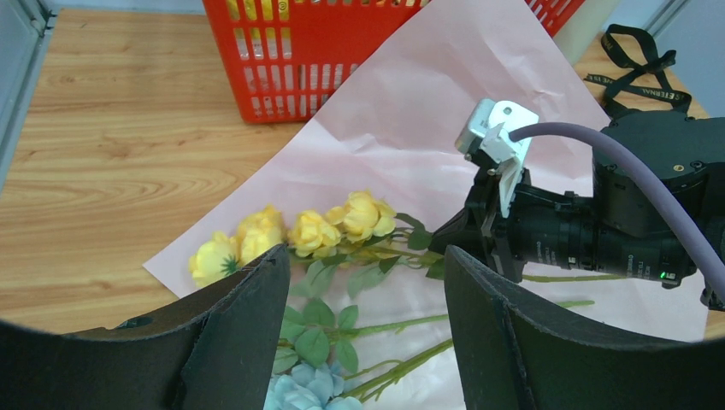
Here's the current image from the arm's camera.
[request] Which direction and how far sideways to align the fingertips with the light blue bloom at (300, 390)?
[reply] left 0.051m
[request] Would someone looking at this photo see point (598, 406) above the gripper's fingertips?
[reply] no
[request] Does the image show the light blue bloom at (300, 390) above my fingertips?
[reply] no
